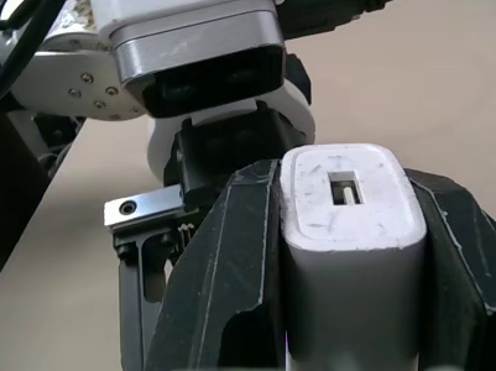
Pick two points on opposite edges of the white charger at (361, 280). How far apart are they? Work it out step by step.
Real size ≈ 1.9 cm
Opposite edges: (288, 284), (420, 277)
Size in the image = √((420 − 288)² + (284 − 277)²) = 132 px
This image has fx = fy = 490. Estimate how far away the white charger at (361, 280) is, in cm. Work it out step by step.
Distance = focal length × real size ÷ size in the image = 490 × 1.9 ÷ 132 = 7.1 cm
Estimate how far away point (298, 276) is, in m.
0.069
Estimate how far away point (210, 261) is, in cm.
6.2
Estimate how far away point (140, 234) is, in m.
0.144
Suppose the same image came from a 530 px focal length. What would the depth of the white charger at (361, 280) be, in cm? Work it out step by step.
Distance = focal length × real size ÷ size in the image = 530 × 1.9 ÷ 132 = 7.6 cm
